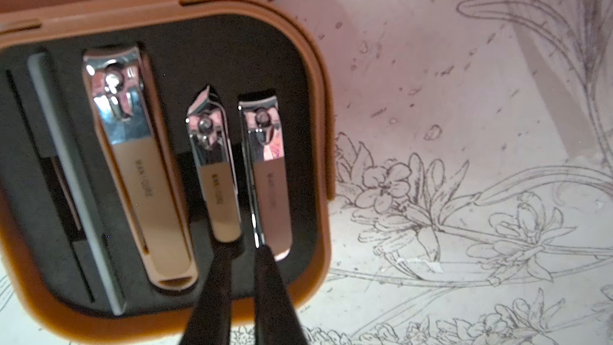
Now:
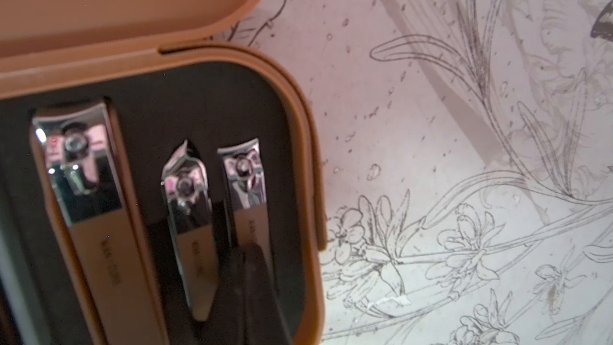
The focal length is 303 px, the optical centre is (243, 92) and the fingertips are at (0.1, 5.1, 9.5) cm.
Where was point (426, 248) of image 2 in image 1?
[474, 225]
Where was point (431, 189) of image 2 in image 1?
[495, 167]
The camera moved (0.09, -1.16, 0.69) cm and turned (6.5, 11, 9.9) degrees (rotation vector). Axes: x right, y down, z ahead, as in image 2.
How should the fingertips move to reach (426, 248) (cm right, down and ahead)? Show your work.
In image 1: (474, 225)
Lens distortion: small
With the camera's turn undone = (474, 225) rotated by (-6.5, -11, -9.9) degrees = (421, 214)
Disparity in y = 214 − 248 = -34 px
Pixels from centre = 214 − 92 = 122 px
Depth = (focal length × move down − pixels from centre × move ahead) ÷ disparity = (303 × (-1.16) − 122 × 0.69) ÷ (-34) = (-351.48 − 84.18) ÷ (-34) = -435.66 ÷ (-34) = 12.8 cm
Right of the camera ≈ 7.8 cm
Down from the camera ≈ 6.2 cm
From the fingertips = (right, down, depth) − fingertips = (7.8, 6.2, 12.8) − (0.1, 5.1, 9.5) = (7.7, 1.1, 3.3) cm
Between the fingers? no
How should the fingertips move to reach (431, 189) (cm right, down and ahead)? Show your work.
In image 1: (495, 167)
Lens distortion: small
With the camera's turn undone = (495, 167) rotated by (-6.5, -11, -9.9) degrees = (425, 157)
Disparity in y = 157 − 189 = -32 px
Pixels from centre = 157 − 92 = 65 px
Depth = (focal length × move down − pixels from centre × move ahead) ÷ disparity = (303 × (-1.16) − 65 × 0.69) ÷ (-32) = (-351.48 − 44.85) ÷ (-32) = -396.33 ÷ (-32) = 12.4 cm
Right of the camera ≈ 7.8 cm
Down from the camera ≈ 3.7 cm
From the fingertips = (right, down, depth) − fingertips = (7.8, 3.7, 12.4) − (0.1, 5.1, 9.5) = (7.7, -1.4, 2.9) cm
Between the fingers? no
